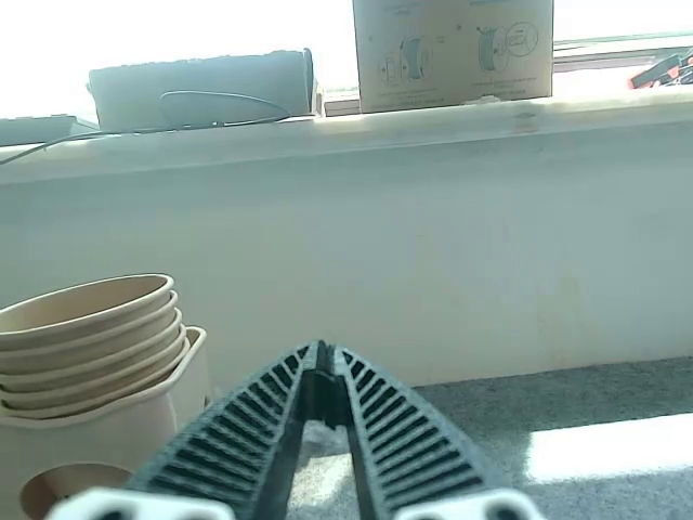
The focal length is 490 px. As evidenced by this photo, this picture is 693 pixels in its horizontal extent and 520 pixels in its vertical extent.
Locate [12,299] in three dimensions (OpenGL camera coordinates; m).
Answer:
(-0.336, -0.038, -0.474)

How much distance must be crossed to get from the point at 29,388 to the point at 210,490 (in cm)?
13.6

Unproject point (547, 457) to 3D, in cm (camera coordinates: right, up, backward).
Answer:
(14.5, -15.2, -37.7)

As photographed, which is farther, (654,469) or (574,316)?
(574,316)

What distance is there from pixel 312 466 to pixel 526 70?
0.411 meters

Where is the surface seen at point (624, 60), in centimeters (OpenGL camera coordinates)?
(40.8, 30.8, -75.1)

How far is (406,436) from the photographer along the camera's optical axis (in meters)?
0.095

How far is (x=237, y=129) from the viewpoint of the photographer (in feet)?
1.373

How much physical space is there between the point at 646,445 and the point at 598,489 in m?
0.074

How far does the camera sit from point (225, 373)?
0.500 metres

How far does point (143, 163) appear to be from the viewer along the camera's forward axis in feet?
1.400

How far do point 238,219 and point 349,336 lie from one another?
16.0cm

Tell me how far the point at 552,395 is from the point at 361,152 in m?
0.294

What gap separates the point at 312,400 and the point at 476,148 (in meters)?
0.388

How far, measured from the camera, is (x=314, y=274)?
1.583 feet

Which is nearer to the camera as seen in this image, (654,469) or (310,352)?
(310,352)

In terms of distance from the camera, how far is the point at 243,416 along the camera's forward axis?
0.104m

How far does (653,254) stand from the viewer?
0.493 m

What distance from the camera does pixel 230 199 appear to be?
46.2 cm

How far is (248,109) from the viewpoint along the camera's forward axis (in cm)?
41.6

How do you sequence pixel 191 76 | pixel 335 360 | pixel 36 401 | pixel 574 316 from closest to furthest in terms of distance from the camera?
pixel 335 360 < pixel 36 401 < pixel 191 76 < pixel 574 316

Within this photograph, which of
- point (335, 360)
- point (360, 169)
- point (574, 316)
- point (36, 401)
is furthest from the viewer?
point (574, 316)

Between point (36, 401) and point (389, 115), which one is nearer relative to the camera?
point (36, 401)
